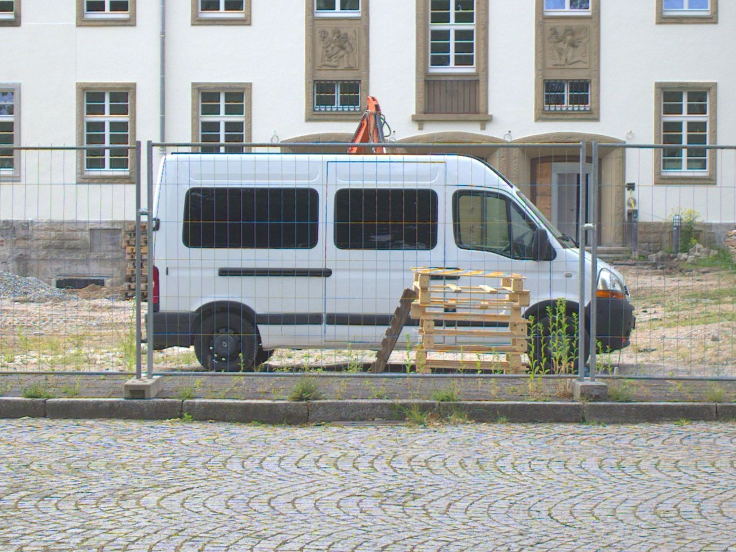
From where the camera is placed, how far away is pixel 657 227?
4893 cm

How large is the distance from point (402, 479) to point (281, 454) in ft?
4.97

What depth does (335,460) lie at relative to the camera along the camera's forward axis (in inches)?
460

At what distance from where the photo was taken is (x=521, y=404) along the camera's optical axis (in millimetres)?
15144

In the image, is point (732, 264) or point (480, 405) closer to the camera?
point (480, 405)

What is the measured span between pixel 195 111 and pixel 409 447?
37.4 m

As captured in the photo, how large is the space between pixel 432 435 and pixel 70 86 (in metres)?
37.3

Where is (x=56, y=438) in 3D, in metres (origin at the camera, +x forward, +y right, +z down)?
(13.28, -2.13, 1.10)

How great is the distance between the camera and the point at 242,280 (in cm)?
2102

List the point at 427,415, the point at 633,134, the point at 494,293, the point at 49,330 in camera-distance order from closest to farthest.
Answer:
the point at 427,415 < the point at 494,293 < the point at 49,330 < the point at 633,134

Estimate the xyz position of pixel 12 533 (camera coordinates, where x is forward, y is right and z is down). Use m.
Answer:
(9.13, -1.67, 1.20)

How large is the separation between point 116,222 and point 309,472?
39.3 meters

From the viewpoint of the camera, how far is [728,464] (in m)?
12.0

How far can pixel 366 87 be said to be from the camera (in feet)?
162

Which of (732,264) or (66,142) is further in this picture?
(66,142)

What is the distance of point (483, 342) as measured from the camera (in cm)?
2079

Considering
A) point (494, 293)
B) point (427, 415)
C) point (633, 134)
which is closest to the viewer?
point (427, 415)

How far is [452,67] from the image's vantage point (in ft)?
162

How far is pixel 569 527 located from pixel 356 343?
11485 millimetres

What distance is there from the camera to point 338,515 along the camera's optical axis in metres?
9.46

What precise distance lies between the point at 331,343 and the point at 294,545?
12332mm

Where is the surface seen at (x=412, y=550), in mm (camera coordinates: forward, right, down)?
(8719, 198, 1221)

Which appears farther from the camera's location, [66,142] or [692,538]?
[66,142]
